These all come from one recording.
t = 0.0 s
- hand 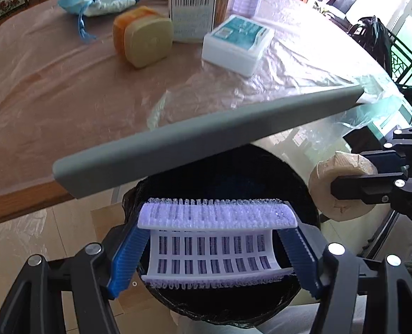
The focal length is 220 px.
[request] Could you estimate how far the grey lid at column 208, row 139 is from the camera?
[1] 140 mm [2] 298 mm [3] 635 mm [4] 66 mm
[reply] [1]
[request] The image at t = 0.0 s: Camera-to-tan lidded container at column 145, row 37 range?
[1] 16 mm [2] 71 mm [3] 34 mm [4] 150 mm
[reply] [4]
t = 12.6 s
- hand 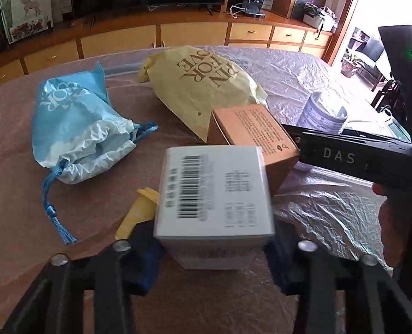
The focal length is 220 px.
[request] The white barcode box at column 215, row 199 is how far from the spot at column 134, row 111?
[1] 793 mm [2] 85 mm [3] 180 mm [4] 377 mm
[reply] [3]
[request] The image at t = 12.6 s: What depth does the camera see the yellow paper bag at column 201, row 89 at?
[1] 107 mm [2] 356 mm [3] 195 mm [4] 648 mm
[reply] [3]
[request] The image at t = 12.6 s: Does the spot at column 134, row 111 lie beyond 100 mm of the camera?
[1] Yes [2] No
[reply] [1]
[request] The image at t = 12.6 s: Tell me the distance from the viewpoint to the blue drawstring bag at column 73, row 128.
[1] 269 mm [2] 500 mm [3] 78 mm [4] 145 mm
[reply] [4]
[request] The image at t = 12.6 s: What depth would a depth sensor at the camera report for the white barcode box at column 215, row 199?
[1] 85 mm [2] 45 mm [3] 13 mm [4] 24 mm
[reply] [1]
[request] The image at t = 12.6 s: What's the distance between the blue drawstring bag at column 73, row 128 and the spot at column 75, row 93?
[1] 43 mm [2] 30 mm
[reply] [1]
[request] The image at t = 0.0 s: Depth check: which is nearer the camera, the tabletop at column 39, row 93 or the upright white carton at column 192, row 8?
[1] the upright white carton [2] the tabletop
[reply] [2]
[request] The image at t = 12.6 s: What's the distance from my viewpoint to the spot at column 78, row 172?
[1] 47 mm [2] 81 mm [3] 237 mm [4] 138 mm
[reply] [4]
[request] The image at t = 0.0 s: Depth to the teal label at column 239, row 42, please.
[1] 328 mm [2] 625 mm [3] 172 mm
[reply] [3]
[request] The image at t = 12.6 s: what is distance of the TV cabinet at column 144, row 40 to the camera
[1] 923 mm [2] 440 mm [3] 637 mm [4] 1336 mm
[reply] [4]
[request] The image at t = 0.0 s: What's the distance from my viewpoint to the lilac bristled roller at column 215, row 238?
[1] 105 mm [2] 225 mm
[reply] [1]
